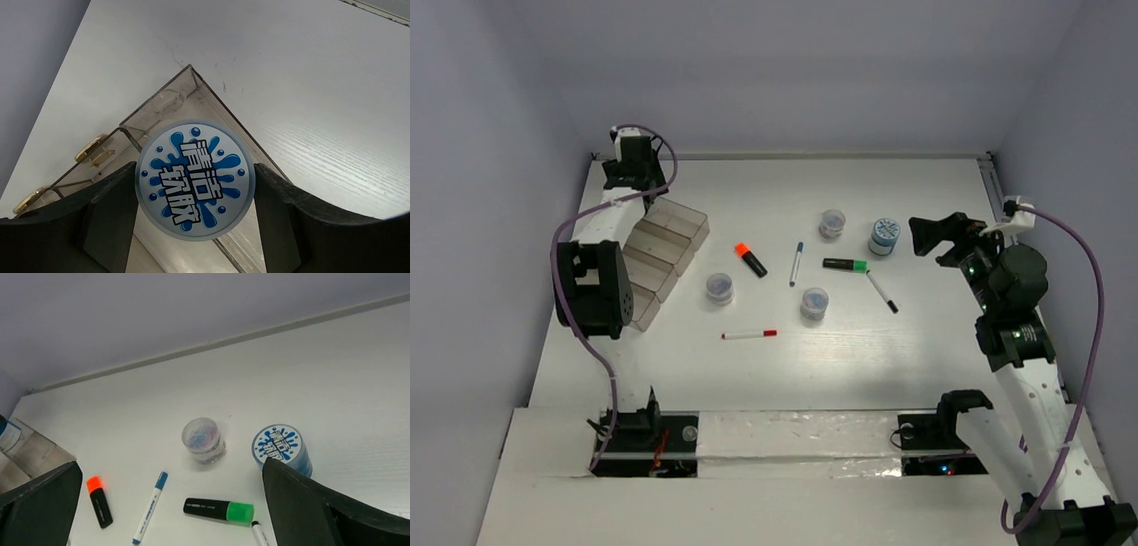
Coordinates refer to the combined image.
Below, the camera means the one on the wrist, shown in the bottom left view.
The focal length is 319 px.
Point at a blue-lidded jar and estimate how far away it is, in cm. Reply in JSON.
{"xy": [282, 448], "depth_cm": 38.3}
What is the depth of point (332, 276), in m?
0.536
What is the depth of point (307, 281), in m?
0.552
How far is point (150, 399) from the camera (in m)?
0.665
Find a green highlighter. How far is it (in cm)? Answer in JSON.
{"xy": [218, 511], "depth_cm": 43.6}
